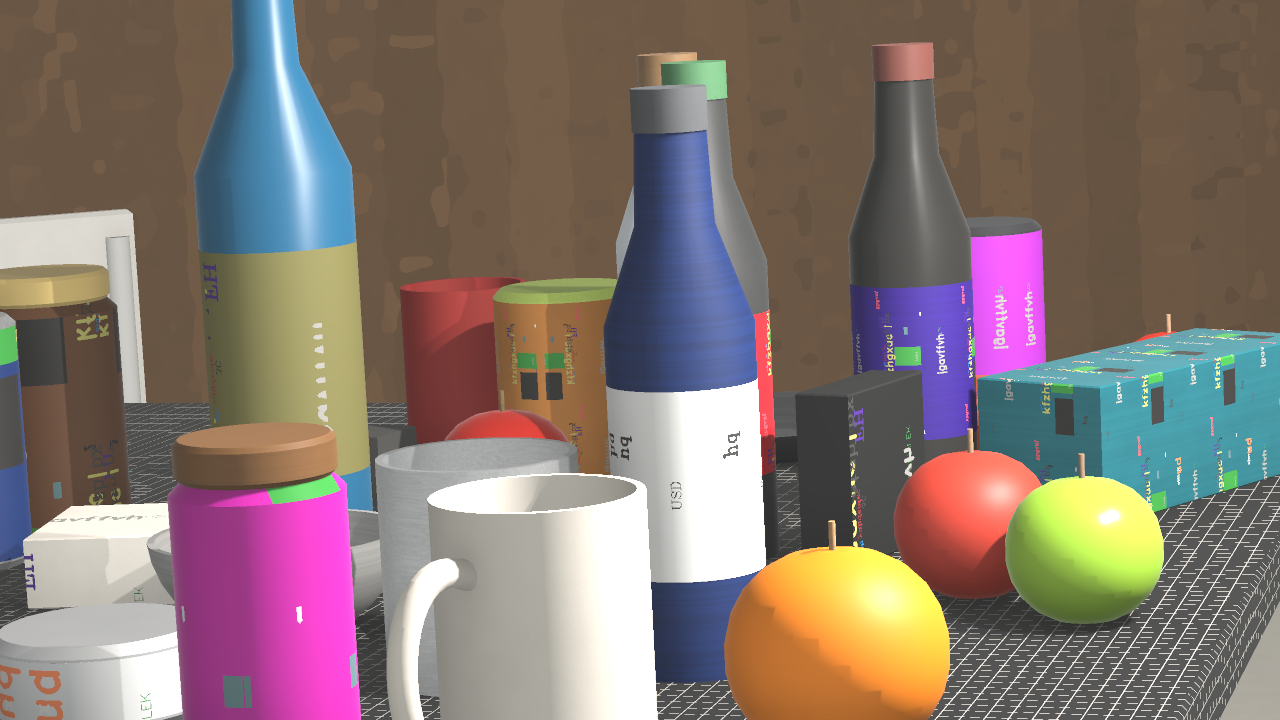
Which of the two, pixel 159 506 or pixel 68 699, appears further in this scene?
pixel 159 506

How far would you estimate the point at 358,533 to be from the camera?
1382mm

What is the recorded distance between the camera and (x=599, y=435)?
1603mm

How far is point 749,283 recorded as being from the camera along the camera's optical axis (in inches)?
55.94

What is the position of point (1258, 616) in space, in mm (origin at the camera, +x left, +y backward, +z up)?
(-269, -1351, -112)

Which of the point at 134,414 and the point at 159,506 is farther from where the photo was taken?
the point at 134,414

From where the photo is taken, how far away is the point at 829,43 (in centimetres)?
477.7

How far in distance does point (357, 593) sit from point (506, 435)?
19.1cm

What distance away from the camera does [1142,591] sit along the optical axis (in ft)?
4.142

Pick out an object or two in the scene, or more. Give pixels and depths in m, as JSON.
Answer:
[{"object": "can", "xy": [92, 664], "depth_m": 1.166}]

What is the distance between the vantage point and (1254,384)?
1565 mm

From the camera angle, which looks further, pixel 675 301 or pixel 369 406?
pixel 369 406

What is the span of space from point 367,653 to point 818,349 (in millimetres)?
3560

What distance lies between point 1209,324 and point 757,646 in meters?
4.130

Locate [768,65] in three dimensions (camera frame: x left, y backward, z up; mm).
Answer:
(-196, -4742, 450)

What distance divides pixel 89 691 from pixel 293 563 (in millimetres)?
129

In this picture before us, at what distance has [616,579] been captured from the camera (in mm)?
1010

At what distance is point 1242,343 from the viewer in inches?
62.46
